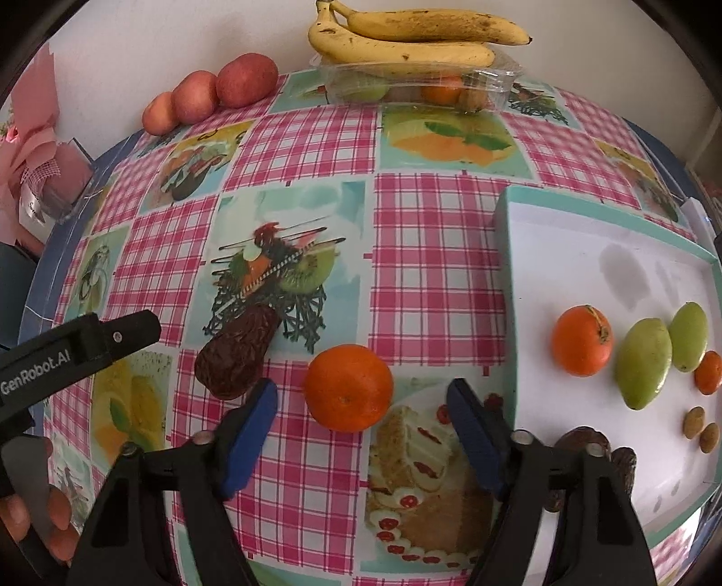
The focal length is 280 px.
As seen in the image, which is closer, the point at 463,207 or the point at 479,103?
the point at 463,207

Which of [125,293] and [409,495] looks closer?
[409,495]

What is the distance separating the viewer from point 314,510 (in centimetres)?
11.3

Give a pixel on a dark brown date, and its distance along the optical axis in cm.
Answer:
(238, 352), 12.0 cm

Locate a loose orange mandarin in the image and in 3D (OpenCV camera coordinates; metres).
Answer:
[347,386], at (-0.005, 0.030, 0.104)

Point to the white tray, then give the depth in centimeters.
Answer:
[563, 235], 13.8 centimeters

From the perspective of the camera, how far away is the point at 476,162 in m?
0.163

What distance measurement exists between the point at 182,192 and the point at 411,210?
20.3cm

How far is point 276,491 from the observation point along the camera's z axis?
0.118 m

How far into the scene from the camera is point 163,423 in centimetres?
13.6

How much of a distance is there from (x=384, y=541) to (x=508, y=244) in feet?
0.519

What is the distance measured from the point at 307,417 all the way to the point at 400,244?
0.107 meters

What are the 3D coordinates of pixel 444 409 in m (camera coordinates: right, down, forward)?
(0.041, 0.048, 0.123)

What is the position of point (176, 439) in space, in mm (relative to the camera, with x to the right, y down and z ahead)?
(-116, 82, 132)

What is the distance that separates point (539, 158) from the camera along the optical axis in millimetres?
160

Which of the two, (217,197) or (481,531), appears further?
(217,197)

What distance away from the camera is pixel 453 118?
0.614 ft

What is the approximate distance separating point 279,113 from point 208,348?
0.805 feet

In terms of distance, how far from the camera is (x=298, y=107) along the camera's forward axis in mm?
225

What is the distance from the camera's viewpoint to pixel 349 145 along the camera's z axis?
182 millimetres
